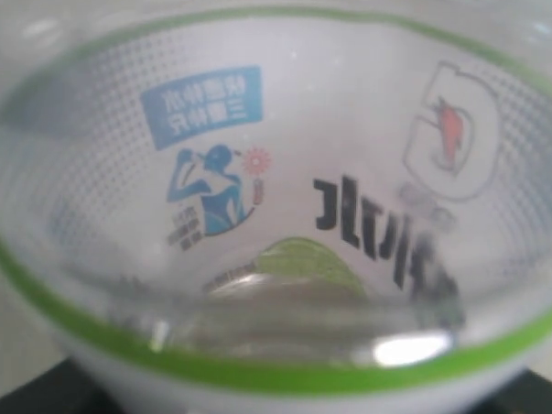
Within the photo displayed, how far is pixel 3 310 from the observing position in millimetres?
182

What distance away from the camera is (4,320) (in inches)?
7.08

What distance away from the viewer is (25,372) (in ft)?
0.547

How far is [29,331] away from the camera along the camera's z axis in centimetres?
17.8
